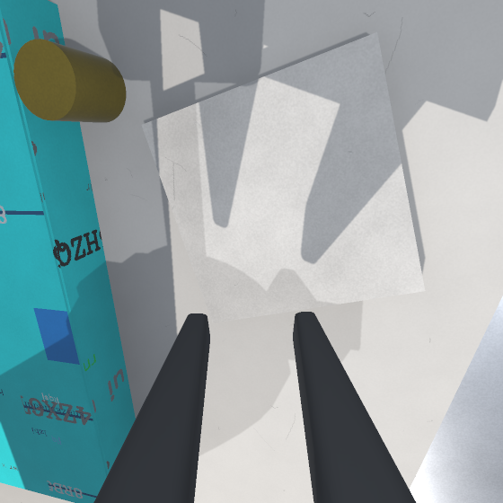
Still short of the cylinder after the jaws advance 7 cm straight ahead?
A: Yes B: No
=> B
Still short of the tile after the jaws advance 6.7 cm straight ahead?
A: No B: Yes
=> A
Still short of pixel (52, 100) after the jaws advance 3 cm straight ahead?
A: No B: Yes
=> B
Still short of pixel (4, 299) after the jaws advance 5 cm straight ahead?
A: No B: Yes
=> A
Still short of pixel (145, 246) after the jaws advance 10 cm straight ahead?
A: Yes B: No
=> B
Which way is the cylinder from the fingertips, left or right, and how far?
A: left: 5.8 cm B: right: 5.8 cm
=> A
